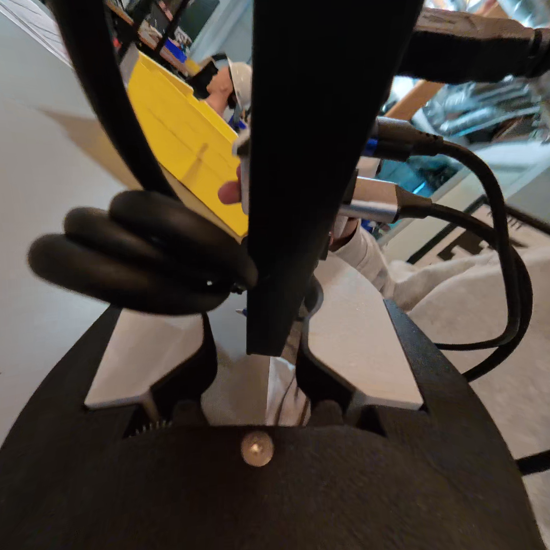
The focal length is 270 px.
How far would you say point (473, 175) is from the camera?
3.514 m

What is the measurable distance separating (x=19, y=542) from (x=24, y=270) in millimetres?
161

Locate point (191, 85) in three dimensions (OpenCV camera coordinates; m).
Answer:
(-0.940, -2.119, 2.903)

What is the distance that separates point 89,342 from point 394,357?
8.2 cm

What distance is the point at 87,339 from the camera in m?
0.074

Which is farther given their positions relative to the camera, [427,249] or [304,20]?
[427,249]

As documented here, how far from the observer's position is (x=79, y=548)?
4.0cm

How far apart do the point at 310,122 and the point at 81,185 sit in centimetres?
27.1

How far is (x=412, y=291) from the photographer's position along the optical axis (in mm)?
388

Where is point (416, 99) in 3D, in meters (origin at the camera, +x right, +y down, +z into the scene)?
(1.286, -1.614, 2.500)

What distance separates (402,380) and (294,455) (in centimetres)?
3.3

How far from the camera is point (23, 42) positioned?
0.349 m

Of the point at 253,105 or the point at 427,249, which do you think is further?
the point at 427,249

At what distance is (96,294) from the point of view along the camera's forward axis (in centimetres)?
4.6

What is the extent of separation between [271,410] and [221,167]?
1.127ft

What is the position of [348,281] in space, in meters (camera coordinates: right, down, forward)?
(0.026, 0.002, 0.100)

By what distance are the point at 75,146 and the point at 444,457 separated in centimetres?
37.2

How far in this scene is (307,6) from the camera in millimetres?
39

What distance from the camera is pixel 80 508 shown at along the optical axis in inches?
1.70

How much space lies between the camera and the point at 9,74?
0.274 metres
